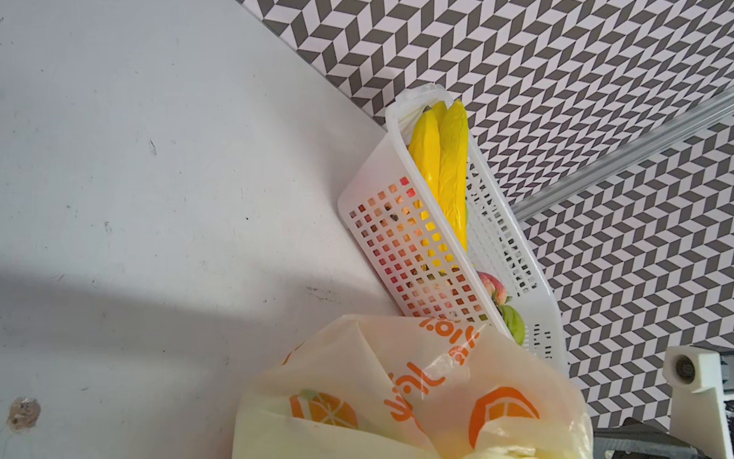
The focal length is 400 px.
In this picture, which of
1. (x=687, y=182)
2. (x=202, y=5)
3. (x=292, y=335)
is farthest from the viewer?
(x=687, y=182)

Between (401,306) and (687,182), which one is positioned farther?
(687,182)

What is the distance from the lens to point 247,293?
28.2 centimetres

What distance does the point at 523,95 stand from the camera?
2.135 feet

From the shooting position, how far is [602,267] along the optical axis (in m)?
0.80

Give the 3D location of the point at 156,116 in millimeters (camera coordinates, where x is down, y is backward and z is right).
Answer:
(-70, -295, -146)

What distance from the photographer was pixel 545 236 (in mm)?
883

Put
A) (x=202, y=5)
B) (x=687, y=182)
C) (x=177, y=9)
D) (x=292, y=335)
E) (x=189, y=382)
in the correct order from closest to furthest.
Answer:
(x=189, y=382), (x=292, y=335), (x=177, y=9), (x=202, y=5), (x=687, y=182)

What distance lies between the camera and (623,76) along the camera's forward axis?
653 millimetres

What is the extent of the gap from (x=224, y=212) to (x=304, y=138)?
16.1 cm

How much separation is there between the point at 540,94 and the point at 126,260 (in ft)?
2.06

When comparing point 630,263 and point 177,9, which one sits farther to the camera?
point 630,263

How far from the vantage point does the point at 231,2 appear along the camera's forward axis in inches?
17.09

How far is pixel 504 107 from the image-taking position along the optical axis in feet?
2.17

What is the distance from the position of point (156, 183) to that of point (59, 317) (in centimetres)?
10.3

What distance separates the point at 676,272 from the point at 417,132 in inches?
23.80

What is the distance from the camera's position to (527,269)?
57.3cm

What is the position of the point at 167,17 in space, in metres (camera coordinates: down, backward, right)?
(-0.154, -0.348, -0.158)

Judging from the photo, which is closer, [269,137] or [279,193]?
[279,193]

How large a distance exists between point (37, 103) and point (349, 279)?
0.821 feet

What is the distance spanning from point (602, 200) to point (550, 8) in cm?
43.8

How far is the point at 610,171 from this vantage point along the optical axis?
82.3cm

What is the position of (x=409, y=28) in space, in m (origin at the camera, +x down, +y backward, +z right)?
(-0.228, -0.529, 0.056)
